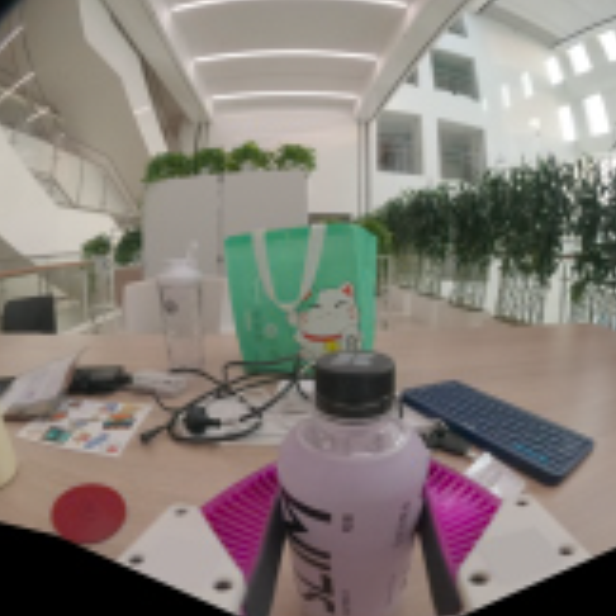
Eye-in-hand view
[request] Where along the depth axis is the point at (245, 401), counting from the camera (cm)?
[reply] The depth of the point at (245, 401) is 46.4 cm.
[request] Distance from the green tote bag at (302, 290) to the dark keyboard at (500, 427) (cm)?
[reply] The real-world distance between the dark keyboard at (500, 427) and the green tote bag at (302, 290) is approximately 37.4 cm.
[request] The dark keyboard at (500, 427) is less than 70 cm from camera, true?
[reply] yes
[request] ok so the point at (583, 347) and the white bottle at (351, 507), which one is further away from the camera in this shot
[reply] Of the two, the point at (583, 347) and the white bottle at (351, 507), the farther is the point at (583, 347).
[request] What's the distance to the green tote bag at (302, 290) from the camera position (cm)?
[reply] The scene depth at the green tote bag at (302, 290) is 56.3 cm.
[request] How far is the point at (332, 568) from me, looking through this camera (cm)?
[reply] In camera coordinates, the point at (332, 568) has a depth of 9.5 cm.
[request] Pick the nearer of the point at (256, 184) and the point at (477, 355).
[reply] Between the point at (256, 184) and the point at (477, 355), the lens is nearest to the point at (477, 355).
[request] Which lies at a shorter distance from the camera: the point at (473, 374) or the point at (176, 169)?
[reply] Of the point at (473, 374) and the point at (176, 169), the lower depth value goes to the point at (473, 374).
